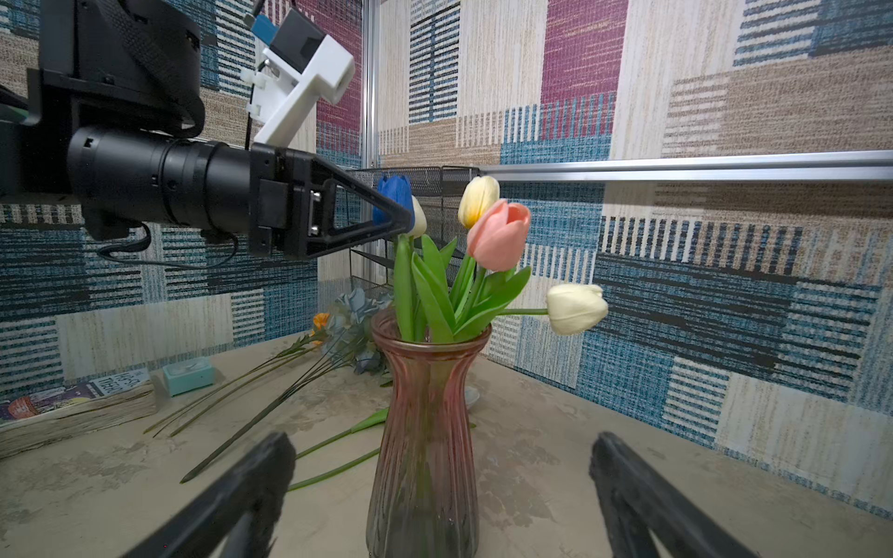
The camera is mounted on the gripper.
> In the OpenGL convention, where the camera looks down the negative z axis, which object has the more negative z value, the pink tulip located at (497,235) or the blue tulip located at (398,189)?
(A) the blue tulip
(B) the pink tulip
A
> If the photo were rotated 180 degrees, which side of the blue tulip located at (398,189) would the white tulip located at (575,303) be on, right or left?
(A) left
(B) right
A
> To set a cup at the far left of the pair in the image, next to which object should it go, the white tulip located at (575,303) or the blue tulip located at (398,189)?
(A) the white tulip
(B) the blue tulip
B
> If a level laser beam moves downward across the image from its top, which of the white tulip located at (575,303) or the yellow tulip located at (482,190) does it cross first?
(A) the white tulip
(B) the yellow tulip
B
